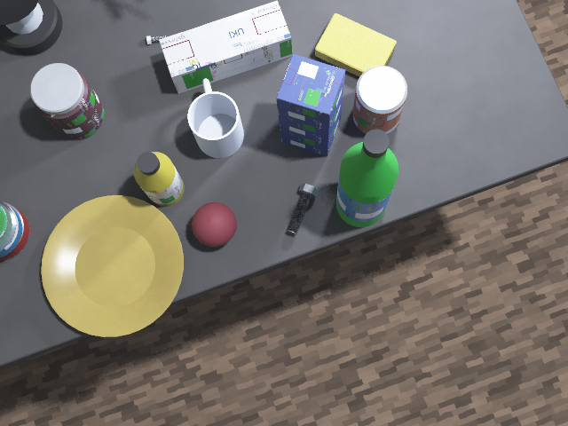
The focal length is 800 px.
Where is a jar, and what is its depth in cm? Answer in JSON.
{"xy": [67, 100], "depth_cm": 114.6}
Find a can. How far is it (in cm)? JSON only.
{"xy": [379, 99], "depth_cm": 114.0}
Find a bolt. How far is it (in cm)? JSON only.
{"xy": [302, 206], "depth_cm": 120.4}
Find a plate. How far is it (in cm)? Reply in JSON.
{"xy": [112, 265], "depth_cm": 120.7}
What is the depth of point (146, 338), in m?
1.897
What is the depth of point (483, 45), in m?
1.271
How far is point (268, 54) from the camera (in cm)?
124.3
